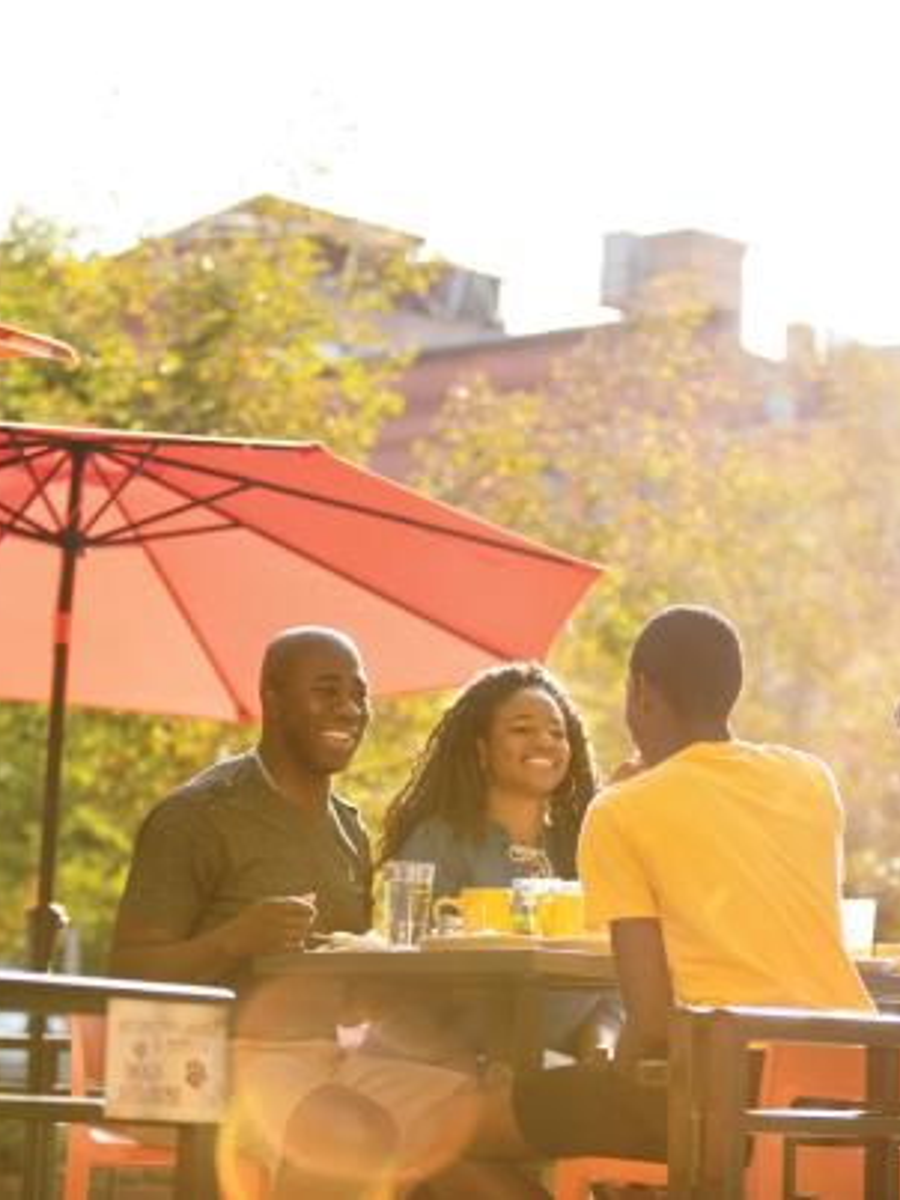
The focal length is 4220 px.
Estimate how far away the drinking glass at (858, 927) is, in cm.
1089.7
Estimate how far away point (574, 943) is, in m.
9.59
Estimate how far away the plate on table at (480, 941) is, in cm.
954.4
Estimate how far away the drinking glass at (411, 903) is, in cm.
1009.7
